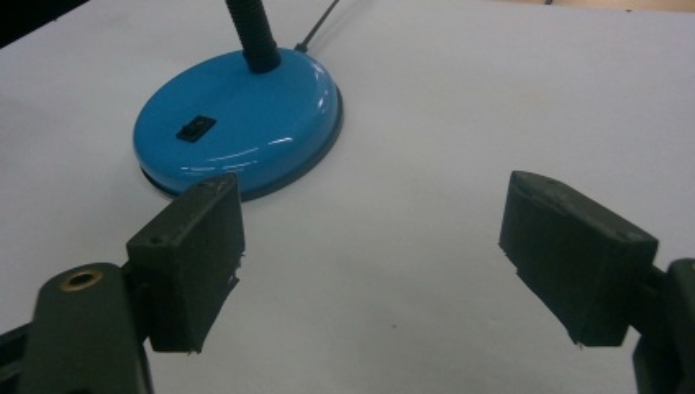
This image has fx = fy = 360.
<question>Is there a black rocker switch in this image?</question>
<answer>Yes</answer>
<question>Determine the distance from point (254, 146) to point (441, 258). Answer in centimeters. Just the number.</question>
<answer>11.7</answer>
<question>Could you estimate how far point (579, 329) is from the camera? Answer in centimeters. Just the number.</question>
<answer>7.3</answer>
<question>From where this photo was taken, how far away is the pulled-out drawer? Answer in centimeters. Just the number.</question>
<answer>No pulled-out drawer visible</answer>
